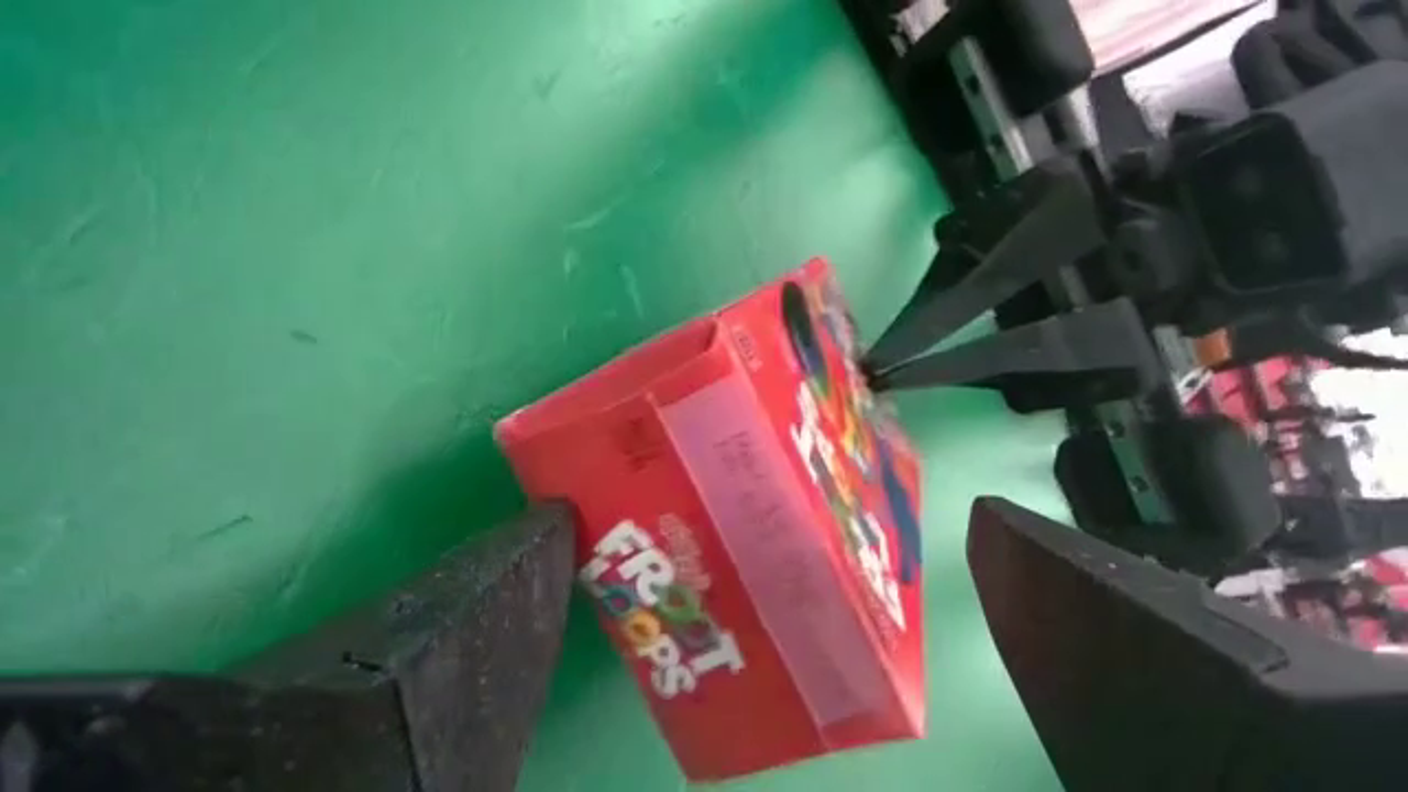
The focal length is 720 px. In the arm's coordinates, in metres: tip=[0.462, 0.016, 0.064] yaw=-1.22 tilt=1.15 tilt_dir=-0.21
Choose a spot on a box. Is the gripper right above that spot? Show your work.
Box: pixel (727, 454)
Where the gripper would land: (776, 526)
Error right in the picture ≈ -0.013 m
Error up in the picture ≈ 0.007 m
Picture right, in the arm's axes = (cos(yaw), sin(yaw)) = (cos(-1.22), sin(-1.22)) = (0.344, -0.939)
Picture up, in the arm's axes = (-sin(yaw), cos(yaw)) = (0.939, 0.344)
Move = error right * picture right + error up * picture up = -0.013 * (0.344, -0.939) + 0.007 * (0.939, 0.344) = (0.002, 0.015) m
New position = tip + move = (0.462, 0.016) + (0.002, 0.015) = (0.464, 0.031) m
Distance to move = sqrt(0.002^2 + 0.015^2) = 0.015 m
Lined up (within 0.02 m)? 0.015 < 0.02, so yes
